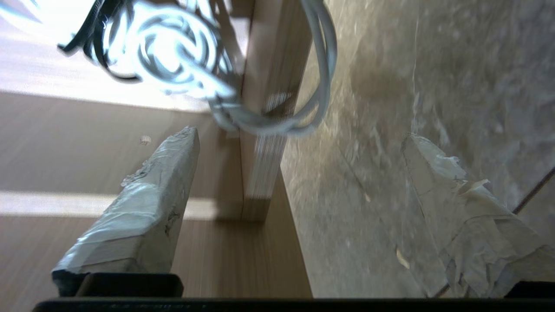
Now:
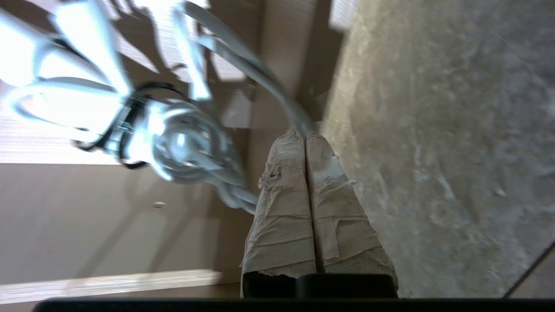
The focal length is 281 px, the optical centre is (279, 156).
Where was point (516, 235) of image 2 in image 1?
[509, 172]
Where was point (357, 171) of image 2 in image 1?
[354, 130]
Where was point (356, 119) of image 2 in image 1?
[356, 77]
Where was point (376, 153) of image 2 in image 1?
[374, 108]
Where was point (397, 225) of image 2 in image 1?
[389, 180]
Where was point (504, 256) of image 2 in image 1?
[495, 195]
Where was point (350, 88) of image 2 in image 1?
[354, 45]
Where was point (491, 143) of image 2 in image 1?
[493, 78]
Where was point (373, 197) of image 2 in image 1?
[367, 155]
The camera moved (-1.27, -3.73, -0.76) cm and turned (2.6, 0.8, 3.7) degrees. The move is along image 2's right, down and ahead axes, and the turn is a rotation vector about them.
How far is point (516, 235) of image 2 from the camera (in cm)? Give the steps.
Match in image 1: (509, 172)
Lens distortion: small
Corrected for the turn = (509, 172) rotated by (-2.6, -0.8, -3.7) degrees = (504, 170)
Shift in y = 170 - 235 = -65 px
Pixels from centre = 170 - 156 = 14 px
Depth = (focal length × move down - pixels from centre × move ahead) / shift = (281 × (-3.73) - 14 × (-0.76)) / (-65) = (-1048.13 - (-10.64)) / (-65) = -1037.49 / (-65) = 16.0 cm
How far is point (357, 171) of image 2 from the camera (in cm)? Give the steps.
Match in image 1: (354, 130)
Lens distortion: small
Corrected for the turn = (354, 130) rotated by (-2.6, -0.8, -3.7) degrees = (348, 138)
Shift in y = 138 - 171 = -33 px
Pixels from centre = 138 - 156 = -18 px
Depth = (focal length × move down - pixels from centre × move ahead) / shift = (281 × (-3.73) - (-18) × (-0.76)) / (-33) = (-1048.13 - 13.68) / (-33) = -1061.81 / (-33) = 32.2 cm
